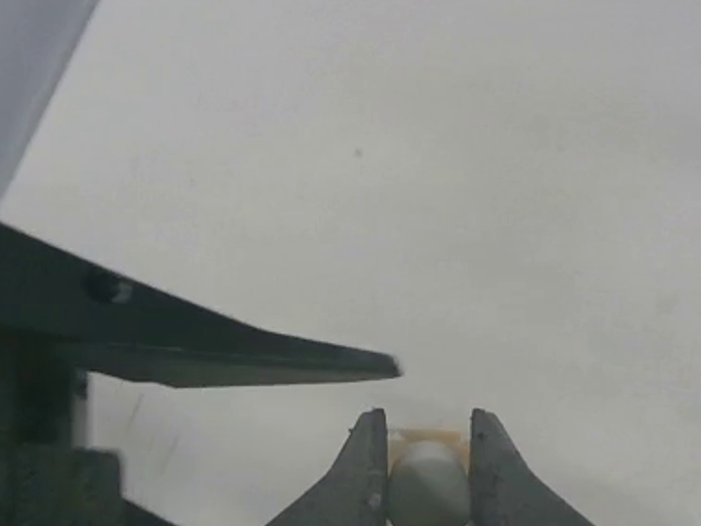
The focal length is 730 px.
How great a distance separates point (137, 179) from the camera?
58.2cm

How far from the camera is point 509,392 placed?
408 mm

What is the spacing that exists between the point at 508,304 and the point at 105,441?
0.293 meters

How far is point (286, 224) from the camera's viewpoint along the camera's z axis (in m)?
0.512

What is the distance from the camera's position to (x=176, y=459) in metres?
0.485

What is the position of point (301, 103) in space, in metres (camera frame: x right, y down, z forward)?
(-0.033, -0.112, 0.542)

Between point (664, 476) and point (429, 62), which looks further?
point (429, 62)

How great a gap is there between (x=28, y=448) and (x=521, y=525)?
0.122 m

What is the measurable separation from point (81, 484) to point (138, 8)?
1.781 feet

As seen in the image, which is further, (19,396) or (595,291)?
(595,291)

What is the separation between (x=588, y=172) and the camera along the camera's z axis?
1.428 feet

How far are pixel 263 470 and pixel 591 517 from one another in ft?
0.669

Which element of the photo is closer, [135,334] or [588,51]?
[135,334]

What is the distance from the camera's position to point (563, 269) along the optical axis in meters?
0.420

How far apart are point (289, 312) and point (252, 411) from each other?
0.069m

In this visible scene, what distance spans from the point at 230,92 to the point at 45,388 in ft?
1.483

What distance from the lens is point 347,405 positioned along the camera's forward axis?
0.447 m

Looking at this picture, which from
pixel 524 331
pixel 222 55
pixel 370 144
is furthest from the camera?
pixel 222 55

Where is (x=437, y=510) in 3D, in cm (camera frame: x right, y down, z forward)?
(1.5, 4.3, 12.3)

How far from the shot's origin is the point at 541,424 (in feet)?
1.294

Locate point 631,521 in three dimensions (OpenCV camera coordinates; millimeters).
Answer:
(148, 136, 358)

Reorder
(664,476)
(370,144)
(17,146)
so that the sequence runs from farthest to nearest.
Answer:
(17,146)
(370,144)
(664,476)

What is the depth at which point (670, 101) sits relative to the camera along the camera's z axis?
1.409 ft
